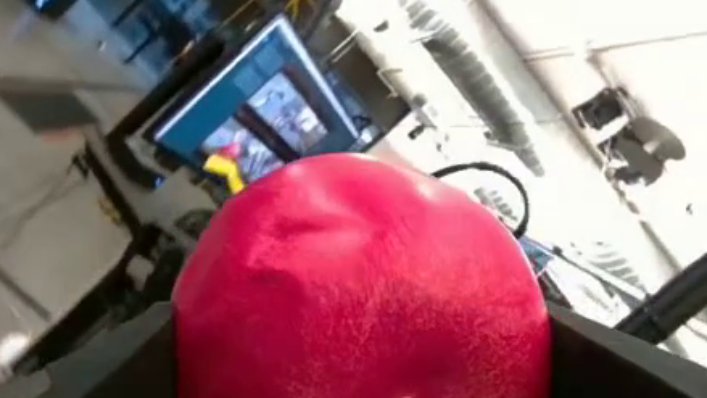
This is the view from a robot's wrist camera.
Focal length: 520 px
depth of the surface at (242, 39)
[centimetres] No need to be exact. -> The distance between the lens and the surface at (242, 39) is 116 cm.
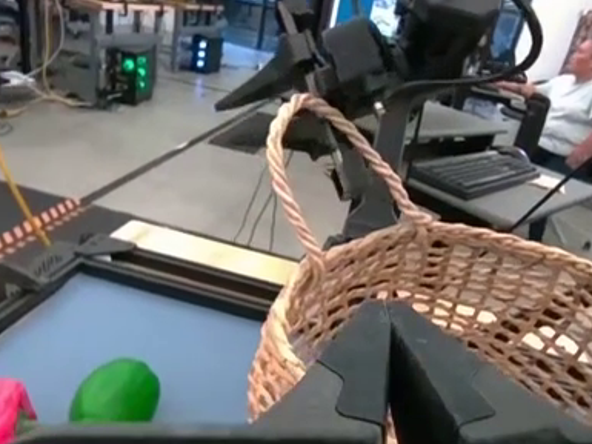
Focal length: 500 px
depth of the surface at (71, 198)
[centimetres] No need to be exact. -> The distance between the lens and the surface at (71, 198) is 281 cm.
